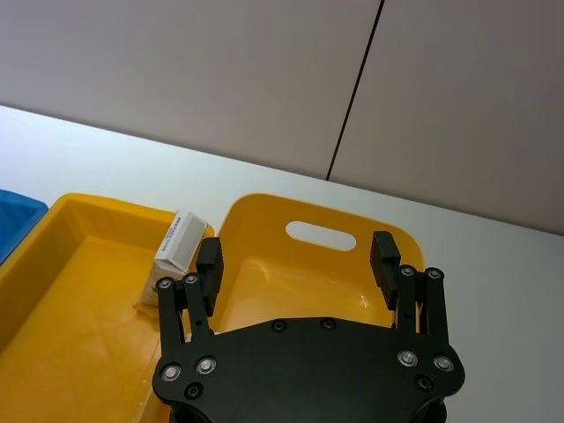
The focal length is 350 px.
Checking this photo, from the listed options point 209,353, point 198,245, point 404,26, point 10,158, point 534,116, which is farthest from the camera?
point 10,158

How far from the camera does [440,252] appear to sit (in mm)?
504

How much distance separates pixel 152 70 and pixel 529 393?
61.6cm

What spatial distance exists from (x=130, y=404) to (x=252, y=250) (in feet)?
0.648

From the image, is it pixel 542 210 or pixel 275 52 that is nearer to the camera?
pixel 275 52

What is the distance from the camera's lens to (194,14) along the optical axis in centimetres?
40.6

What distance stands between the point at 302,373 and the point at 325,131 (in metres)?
0.426

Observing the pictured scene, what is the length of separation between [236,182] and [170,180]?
0.098m

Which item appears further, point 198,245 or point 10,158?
point 10,158

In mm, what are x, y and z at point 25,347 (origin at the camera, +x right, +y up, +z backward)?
(-253, -135, -337)

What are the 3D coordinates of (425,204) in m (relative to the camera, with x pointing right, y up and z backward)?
(0.234, 0.011, -0.570)

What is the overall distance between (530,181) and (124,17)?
0.587m

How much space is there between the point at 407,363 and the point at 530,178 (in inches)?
19.61

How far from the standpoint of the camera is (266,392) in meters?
0.104

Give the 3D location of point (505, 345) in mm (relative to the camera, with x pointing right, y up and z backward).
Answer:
(276, -167, -426)

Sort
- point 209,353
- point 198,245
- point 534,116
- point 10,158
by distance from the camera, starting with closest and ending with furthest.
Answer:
1. point 209,353
2. point 198,245
3. point 534,116
4. point 10,158

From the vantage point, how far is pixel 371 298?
42.0cm

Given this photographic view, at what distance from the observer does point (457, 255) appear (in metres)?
0.507

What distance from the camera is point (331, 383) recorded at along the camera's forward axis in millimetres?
105

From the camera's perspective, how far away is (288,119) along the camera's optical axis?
1.620ft

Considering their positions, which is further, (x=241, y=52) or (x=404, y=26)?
(x=241, y=52)

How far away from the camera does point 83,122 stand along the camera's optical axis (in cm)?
57.0

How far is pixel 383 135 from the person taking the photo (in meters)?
0.482
